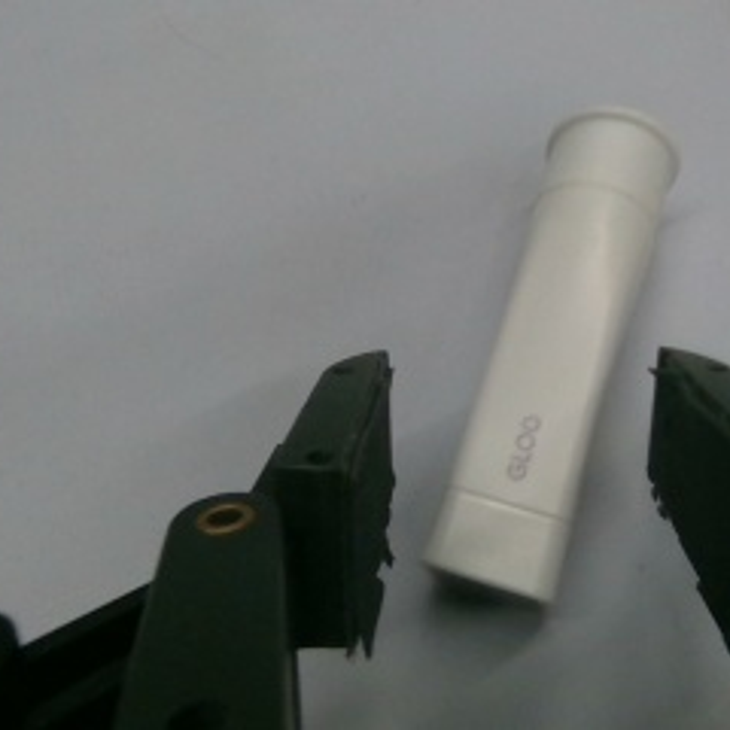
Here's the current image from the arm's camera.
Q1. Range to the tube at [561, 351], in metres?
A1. 0.109

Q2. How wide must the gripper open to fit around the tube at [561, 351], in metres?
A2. 0.019

